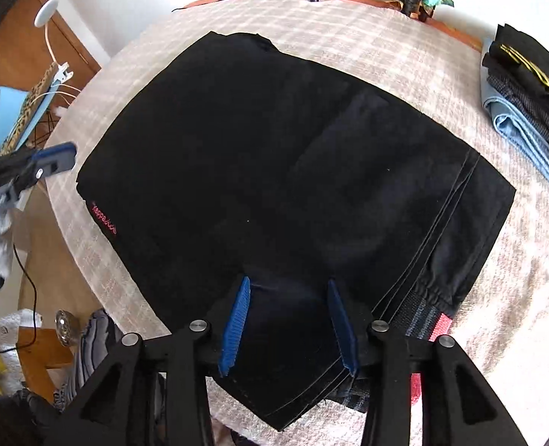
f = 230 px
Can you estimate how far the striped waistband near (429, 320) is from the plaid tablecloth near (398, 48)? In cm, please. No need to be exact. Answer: Approx. 30 cm
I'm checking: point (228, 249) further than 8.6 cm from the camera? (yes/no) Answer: Yes
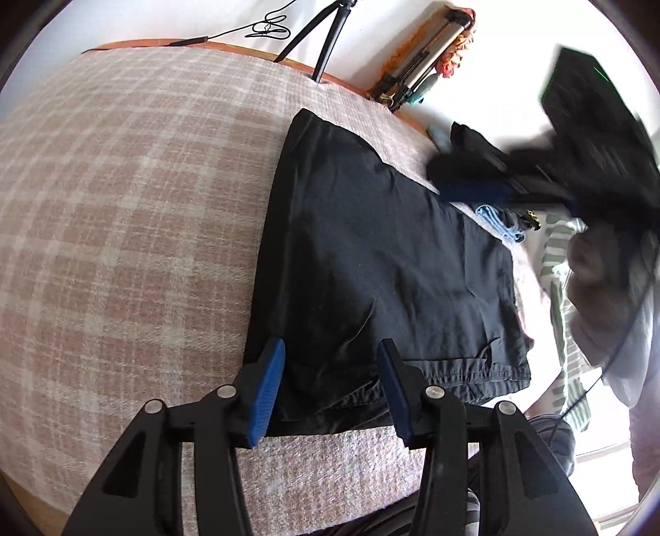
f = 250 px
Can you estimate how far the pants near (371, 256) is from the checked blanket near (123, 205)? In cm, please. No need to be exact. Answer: Approx. 17 cm
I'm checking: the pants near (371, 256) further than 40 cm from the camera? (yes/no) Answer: No
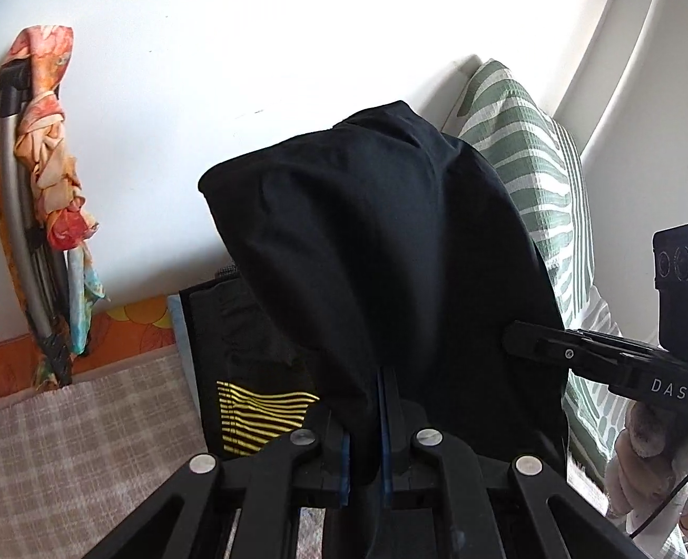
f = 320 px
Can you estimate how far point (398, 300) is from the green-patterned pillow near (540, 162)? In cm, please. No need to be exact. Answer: Approx. 44 cm
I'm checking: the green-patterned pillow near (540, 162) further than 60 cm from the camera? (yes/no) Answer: No
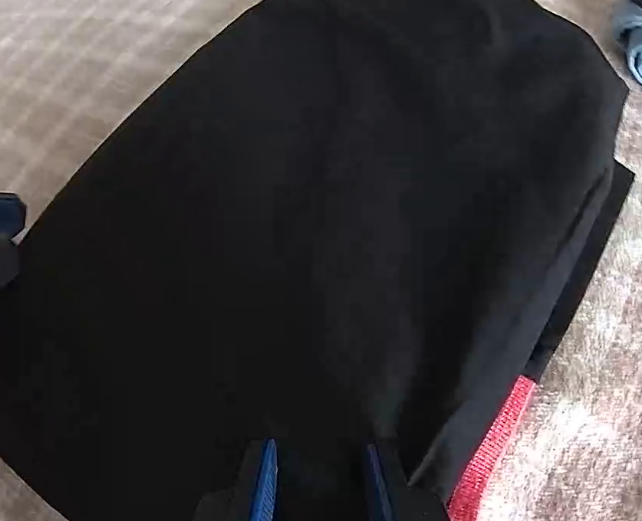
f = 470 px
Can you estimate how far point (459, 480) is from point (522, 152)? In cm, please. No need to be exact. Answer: Approx. 11 cm
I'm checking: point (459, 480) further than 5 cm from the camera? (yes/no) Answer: Yes
